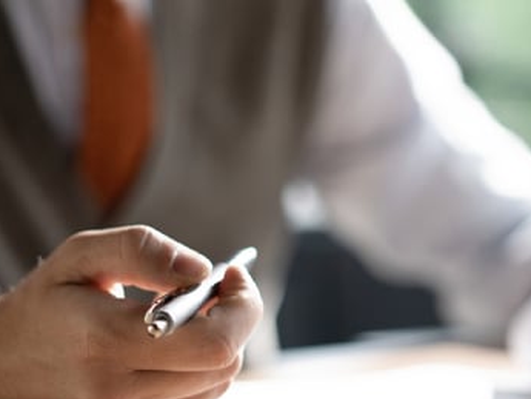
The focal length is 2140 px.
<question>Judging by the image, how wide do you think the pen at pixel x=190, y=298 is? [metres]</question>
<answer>0.011 meters</answer>
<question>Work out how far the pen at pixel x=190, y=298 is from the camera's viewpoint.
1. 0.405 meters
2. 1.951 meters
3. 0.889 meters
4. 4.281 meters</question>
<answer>3</answer>
